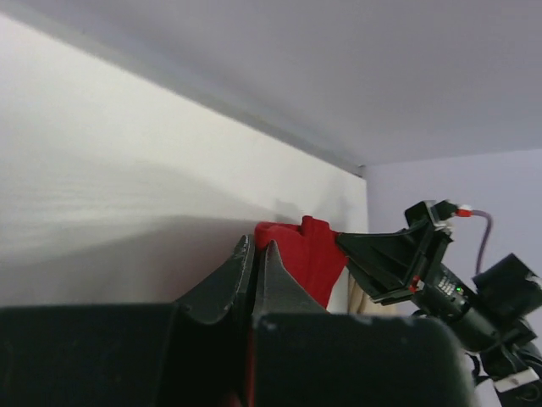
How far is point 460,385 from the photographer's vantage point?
0.095 feet

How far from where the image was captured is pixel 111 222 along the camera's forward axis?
0.147 m

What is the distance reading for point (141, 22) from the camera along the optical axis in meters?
0.160

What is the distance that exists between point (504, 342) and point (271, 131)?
13.06 inches

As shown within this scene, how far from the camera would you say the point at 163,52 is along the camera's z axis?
17.7cm

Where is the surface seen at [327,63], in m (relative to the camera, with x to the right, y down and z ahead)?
(0.038, -0.095, 0.220)

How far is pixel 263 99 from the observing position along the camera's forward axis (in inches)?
10.99

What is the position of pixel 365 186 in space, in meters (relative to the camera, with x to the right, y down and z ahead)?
(0.201, -0.043, 0.698)

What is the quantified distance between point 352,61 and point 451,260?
2.022 ft

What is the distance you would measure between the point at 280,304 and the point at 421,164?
0.732 meters

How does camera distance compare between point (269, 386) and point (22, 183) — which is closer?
point (269, 386)

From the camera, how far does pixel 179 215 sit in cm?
18.7

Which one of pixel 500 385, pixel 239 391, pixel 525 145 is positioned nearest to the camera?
pixel 239 391

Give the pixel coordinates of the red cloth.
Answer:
(301, 249)

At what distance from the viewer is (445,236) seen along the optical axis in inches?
14.69

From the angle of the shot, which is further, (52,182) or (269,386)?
(52,182)

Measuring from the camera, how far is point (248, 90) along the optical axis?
0.255 meters

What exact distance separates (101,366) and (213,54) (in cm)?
19.9
